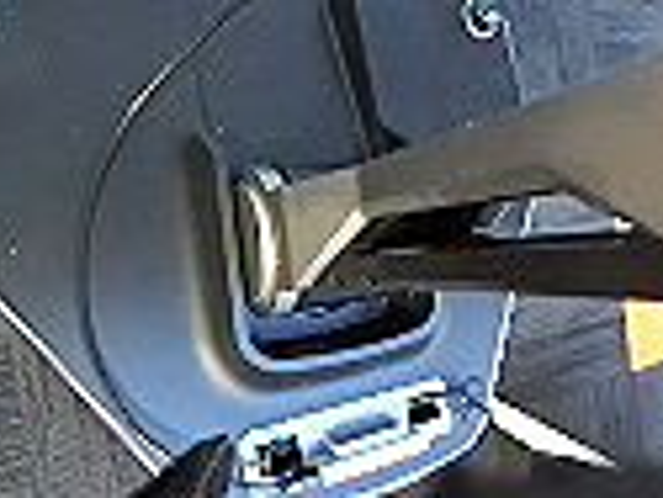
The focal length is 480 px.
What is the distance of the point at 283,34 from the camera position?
1.783 feet

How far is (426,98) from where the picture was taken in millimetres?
593

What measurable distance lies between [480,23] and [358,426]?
513 millimetres

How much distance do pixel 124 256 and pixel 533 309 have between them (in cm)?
89.2

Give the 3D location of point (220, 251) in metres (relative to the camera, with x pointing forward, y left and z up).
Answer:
(0.429, 0.102, -0.002)

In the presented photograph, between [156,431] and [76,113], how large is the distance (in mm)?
280

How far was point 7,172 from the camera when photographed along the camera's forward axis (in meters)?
0.36

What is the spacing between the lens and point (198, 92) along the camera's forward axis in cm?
45.8

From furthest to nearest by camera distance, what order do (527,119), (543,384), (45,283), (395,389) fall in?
1. (543,384)
2. (395,389)
3. (45,283)
4. (527,119)

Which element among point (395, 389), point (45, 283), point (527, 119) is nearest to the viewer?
point (527, 119)

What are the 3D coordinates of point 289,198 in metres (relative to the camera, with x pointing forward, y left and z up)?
(0.335, 0.030, 0.035)

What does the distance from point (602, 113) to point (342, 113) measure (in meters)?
0.42

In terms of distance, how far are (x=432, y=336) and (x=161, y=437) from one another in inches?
11.46

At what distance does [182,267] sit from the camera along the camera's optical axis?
1.367ft

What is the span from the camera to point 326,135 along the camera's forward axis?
21.80 inches

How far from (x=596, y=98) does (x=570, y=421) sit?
109.6 centimetres

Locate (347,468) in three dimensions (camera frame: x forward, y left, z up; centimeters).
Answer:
(40.9, -1.3, -19.1)

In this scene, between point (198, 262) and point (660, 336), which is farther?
point (660, 336)

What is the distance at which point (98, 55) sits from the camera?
41.2 centimetres

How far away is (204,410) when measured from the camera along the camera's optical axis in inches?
15.55

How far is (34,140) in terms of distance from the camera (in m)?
0.38

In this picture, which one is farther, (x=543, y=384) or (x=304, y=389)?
(x=543, y=384)
